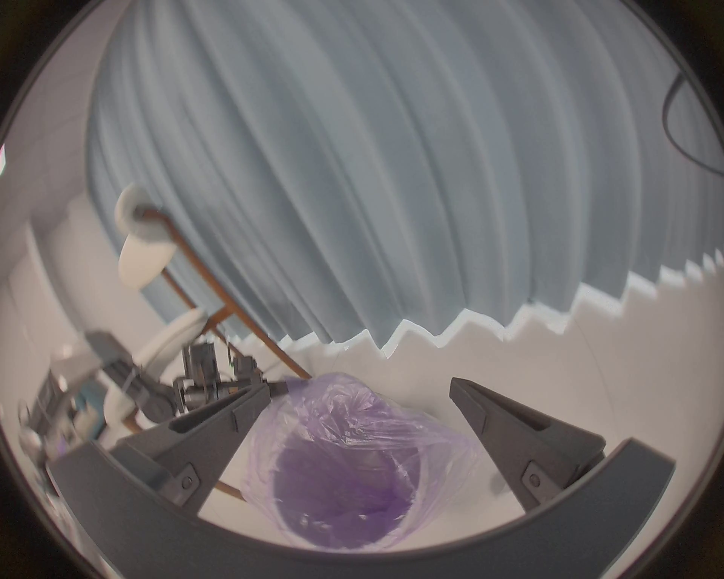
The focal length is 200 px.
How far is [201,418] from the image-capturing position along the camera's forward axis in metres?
0.043

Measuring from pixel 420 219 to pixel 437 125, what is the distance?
0.196 meters

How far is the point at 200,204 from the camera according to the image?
1.728 ft

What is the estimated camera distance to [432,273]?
45.7 centimetres

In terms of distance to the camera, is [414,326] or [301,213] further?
[414,326]

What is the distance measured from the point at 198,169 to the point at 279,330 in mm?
720

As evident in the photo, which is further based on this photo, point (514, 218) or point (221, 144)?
point (221, 144)

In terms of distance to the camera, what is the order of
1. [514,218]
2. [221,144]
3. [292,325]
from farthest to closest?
[292,325]
[221,144]
[514,218]

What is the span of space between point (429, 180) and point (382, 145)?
134 mm

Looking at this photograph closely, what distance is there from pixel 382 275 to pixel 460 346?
0.303m

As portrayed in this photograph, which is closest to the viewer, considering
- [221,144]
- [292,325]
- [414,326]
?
[221,144]

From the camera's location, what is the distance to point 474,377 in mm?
413

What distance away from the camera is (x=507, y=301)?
0.419m

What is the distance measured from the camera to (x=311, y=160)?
0.399m

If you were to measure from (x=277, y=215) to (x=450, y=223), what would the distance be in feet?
1.494

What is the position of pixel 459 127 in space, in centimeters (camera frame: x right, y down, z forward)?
(17.3, -28.8, 25.7)

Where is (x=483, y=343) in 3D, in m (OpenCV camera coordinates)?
(0.335, 0.143, 0.471)

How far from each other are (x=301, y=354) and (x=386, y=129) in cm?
83.3

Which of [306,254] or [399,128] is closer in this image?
[399,128]

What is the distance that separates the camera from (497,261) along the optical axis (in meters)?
0.382

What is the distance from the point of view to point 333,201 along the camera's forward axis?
0.448 metres

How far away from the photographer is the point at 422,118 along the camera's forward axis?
0.988ft

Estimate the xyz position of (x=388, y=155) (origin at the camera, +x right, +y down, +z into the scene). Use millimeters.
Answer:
(51, -261, 327)
